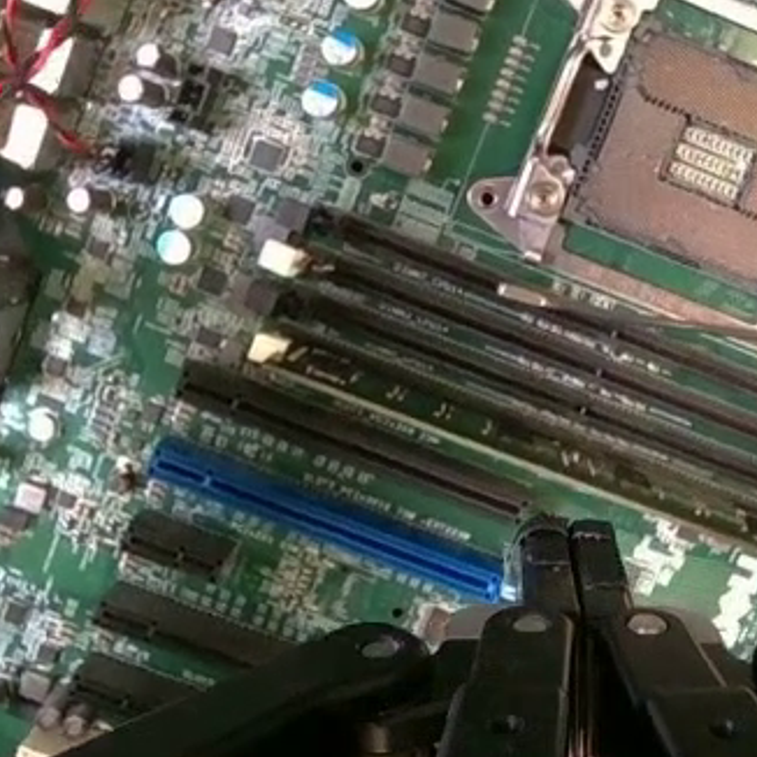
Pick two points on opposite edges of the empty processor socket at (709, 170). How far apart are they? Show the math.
True size ≈ 4.8 cm
Opposite edges: (676, 257), (749, 69)
Size in the image = √((749 − 676)² + (257 − 69)²) = 202 px
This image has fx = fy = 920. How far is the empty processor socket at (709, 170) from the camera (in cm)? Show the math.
Distance from the camera = focal length × true size ÷ size in the image = 920 × 4.8 ÷ 202 = 21.9 cm
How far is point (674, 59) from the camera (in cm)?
21.7
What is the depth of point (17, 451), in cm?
22.7
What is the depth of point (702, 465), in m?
0.221
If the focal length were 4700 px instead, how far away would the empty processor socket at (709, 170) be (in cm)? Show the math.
Distance from the camera = focal length × true size ÷ size in the image = 4700 × 4.8 ÷ 202 = 111.7 cm
